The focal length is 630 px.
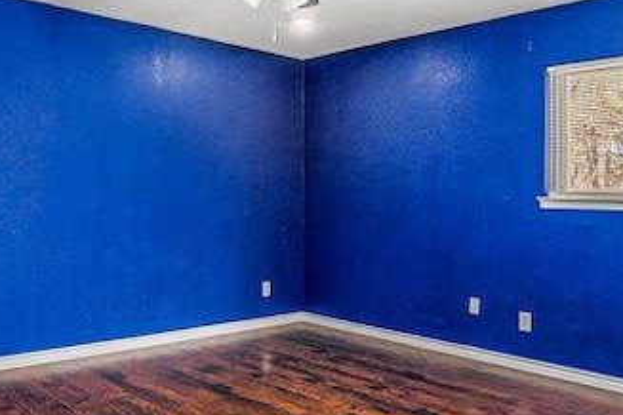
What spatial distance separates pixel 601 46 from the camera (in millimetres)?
4133

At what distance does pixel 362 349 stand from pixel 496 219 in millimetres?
1372

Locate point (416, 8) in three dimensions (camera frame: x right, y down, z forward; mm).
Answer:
(698, -1361, 4346)

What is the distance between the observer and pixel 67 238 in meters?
4.24

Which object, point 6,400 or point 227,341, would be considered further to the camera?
point 227,341

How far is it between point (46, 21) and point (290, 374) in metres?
2.88

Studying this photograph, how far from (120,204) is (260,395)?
179 centimetres

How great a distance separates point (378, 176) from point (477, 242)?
3.30ft

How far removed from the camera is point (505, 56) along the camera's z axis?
4575mm

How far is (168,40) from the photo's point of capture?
4.83 meters

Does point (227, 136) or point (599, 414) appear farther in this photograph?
point (227, 136)

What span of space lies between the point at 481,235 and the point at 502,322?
623 mm

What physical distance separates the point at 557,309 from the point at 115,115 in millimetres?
3316

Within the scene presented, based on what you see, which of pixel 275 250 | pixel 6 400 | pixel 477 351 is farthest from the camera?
pixel 275 250

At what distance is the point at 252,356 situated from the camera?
4514 mm

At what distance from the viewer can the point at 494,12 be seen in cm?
447

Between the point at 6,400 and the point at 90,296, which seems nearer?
the point at 6,400

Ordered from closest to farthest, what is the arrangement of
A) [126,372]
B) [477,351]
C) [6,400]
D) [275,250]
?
[6,400] < [126,372] < [477,351] < [275,250]

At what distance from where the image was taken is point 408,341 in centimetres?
508

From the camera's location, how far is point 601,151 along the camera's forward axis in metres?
4.23

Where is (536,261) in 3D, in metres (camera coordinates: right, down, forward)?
(1.49, 0.36, 4.44)

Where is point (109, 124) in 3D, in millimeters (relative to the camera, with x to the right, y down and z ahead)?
(-1485, -607, 4456)

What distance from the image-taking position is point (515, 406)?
12.0 feet
